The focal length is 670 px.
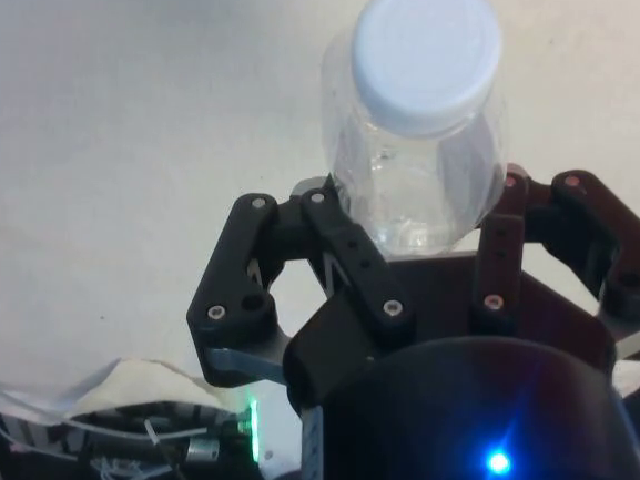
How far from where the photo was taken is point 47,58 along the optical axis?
373mm

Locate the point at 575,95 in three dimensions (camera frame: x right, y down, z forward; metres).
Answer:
(0.163, -0.092, 0.435)

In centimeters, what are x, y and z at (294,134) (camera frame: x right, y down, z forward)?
(-1.7, -6.8, 43.9)

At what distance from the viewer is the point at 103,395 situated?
718 millimetres

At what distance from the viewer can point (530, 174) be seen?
49.7cm

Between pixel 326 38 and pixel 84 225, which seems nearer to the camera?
pixel 326 38

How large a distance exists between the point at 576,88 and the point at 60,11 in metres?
0.30

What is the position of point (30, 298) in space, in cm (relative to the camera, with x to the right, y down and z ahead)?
(-24.5, 5.0, 57.6)

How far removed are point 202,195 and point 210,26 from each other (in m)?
0.15

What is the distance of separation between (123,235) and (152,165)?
0.279 ft

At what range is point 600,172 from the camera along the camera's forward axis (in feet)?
1.66

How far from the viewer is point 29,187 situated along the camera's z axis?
0.46 metres

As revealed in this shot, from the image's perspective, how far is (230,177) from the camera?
46.8cm

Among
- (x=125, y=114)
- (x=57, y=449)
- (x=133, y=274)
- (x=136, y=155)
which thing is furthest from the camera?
(x=57, y=449)

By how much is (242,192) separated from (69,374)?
34.6cm

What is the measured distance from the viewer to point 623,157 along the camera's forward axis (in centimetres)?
49.2

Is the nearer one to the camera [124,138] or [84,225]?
[124,138]

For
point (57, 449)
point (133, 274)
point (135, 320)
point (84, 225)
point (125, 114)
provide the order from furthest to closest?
point (57, 449) > point (135, 320) > point (133, 274) > point (84, 225) > point (125, 114)

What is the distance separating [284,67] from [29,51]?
5.43 inches

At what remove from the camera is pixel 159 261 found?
545mm

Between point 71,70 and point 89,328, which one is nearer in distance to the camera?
point 71,70

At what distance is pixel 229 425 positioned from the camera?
0.73 m

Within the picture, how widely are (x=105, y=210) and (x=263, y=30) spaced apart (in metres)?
0.19
